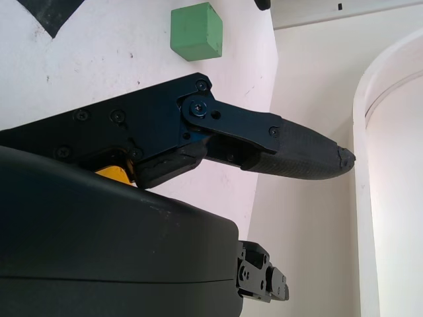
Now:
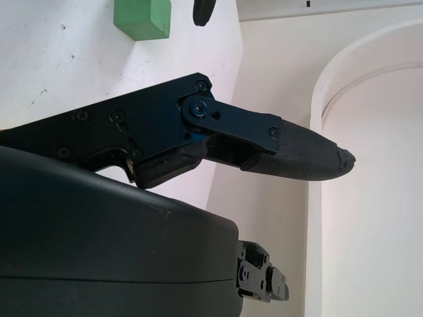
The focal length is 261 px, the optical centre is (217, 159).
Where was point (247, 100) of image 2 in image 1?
[282, 108]
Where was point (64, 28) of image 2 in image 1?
[132, 56]
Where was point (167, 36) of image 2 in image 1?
[220, 55]
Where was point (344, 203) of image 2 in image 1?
[397, 213]
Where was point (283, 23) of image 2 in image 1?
[315, 28]
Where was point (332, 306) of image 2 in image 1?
out of view
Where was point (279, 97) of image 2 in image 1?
[316, 103]
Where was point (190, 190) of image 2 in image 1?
[236, 203]
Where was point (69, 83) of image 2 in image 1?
hidden
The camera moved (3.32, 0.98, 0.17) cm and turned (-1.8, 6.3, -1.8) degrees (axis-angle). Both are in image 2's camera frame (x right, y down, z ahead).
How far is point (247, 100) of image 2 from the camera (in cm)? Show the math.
Same point in image 1: (282, 108)
Lens distortion: small
Without the rotation = (282, 108) rotated by (1.8, -6.3, 1.8) degrees = (254, 102)
Parallax in x = 254 − 247 = 7 px, too small to triangulate
Estimated depth ≈ 108.9 cm
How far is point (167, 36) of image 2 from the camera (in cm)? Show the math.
Same point in image 1: (220, 55)
Lens distortion: small
Without the rotation = (220, 55) rotated by (1.8, -6.3, 1.8) degrees = (195, 45)
Parallax in x = 195 − 167 = 28 px
Pixels from centre = 195 − 217 = -22 px
Depth = (focal length × move right − pixels from centre × move ahead) / parallax = (261 × 3.32 − (-22) × 0.17) / 28 = (866.52 − (-3.74)) / 28 = 870.26 / 28 = 31.1 cm
